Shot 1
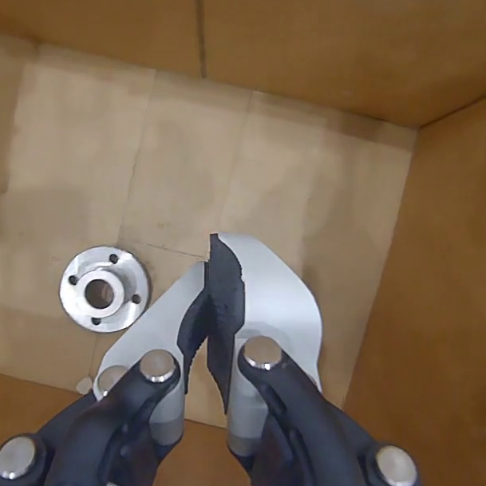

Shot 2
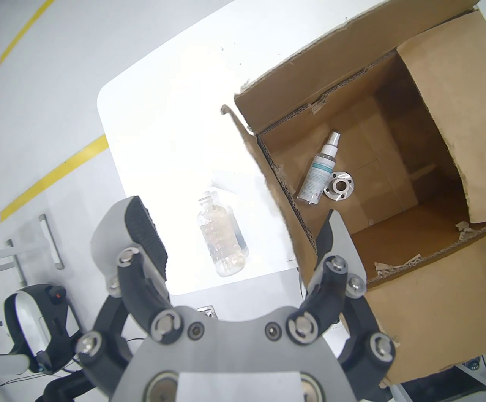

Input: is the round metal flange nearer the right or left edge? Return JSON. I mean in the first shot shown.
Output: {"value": "left"}
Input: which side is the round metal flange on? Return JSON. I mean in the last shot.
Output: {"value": "right"}
